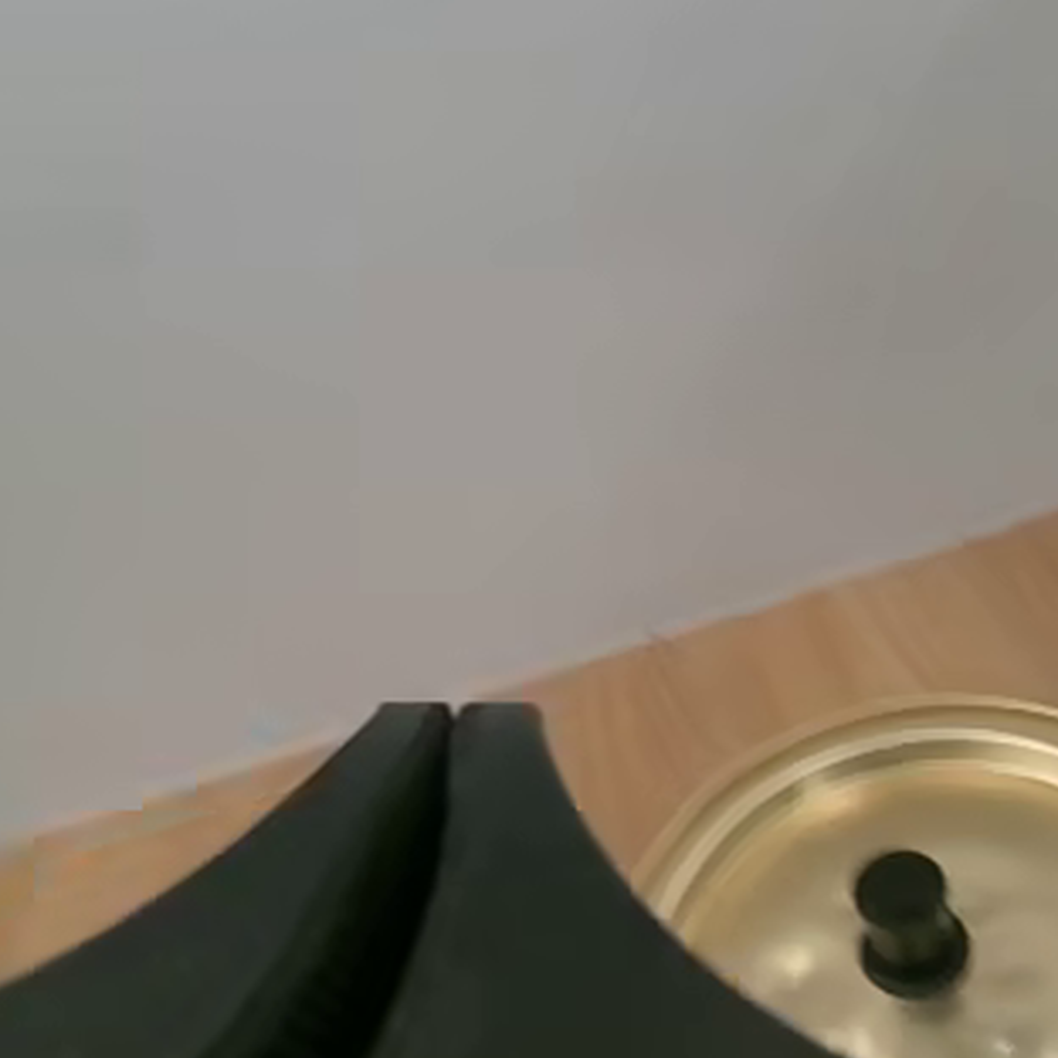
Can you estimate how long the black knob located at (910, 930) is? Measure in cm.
3.3 centimeters
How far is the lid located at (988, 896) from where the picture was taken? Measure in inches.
12.8 inches
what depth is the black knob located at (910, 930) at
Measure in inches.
11.8 inches
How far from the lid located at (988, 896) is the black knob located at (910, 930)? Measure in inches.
1.4 inches
